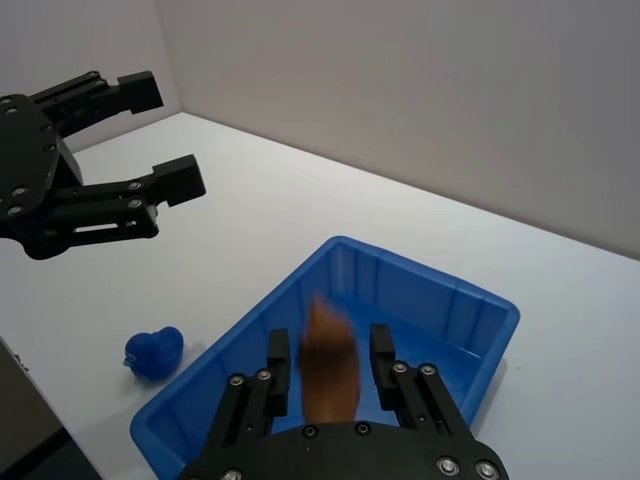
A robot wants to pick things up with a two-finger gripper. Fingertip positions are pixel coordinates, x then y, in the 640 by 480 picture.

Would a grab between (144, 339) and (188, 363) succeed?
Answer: Yes

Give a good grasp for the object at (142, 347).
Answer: [[110, 376], [201, 344]]

